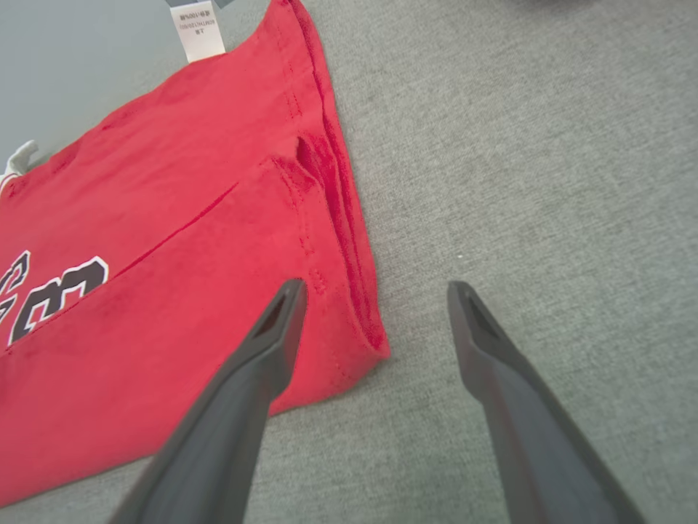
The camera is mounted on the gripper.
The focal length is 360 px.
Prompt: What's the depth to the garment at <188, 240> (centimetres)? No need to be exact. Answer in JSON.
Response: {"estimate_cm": 17}

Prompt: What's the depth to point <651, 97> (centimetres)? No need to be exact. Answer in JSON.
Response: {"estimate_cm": 11}

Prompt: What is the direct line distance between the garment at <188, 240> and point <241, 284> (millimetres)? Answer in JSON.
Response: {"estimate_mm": 42}

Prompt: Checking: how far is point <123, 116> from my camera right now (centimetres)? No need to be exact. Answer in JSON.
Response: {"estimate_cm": 25}

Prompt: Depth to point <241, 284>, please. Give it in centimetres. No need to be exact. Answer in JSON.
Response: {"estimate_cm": 15}

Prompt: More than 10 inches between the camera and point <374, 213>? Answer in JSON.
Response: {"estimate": false}

